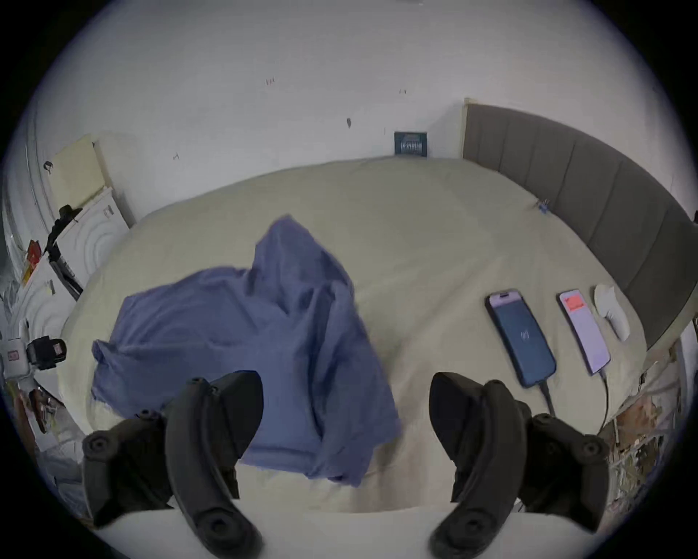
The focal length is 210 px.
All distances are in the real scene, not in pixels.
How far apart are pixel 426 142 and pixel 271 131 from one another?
79.7 cm

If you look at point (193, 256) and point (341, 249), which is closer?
point (341, 249)

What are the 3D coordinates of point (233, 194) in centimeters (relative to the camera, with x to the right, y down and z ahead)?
(-48.4, -35.8, 73.5)

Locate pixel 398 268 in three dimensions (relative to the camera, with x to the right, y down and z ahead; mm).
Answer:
(80, -18, 328)

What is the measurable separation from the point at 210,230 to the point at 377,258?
1.622 feet

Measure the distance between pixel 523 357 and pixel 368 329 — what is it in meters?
0.22

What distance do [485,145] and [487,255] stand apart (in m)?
0.70

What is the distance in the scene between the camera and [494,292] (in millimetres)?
276

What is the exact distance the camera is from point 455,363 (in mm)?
218

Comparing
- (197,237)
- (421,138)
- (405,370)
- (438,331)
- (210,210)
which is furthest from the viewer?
(421,138)

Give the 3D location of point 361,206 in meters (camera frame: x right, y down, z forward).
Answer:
(0.030, -0.183, 0.491)

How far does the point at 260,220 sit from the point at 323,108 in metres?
0.70

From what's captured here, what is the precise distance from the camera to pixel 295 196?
0.59m

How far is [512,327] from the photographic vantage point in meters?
0.23

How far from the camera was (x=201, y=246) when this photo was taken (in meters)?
0.45

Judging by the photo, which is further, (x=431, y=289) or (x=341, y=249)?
(x=341, y=249)

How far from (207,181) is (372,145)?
0.92 m

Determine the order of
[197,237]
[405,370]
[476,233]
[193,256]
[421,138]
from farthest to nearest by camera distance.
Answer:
[421,138] → [197,237] → [193,256] → [476,233] → [405,370]

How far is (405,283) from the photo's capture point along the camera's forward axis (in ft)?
1.01

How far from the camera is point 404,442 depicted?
0.17m

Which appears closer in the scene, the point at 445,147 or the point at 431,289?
the point at 431,289

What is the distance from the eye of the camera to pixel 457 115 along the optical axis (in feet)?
2.49

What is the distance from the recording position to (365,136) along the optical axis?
863mm
